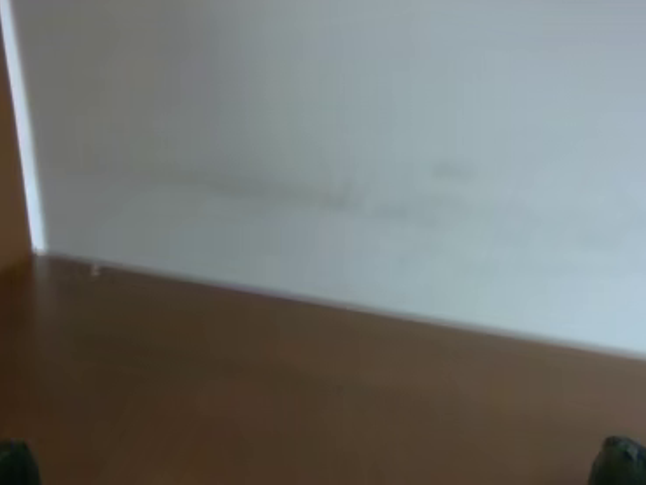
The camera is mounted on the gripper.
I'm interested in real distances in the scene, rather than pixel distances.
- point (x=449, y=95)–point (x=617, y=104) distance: 15cm
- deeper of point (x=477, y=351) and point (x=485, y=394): Point (x=477, y=351)
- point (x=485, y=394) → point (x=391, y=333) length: 13cm
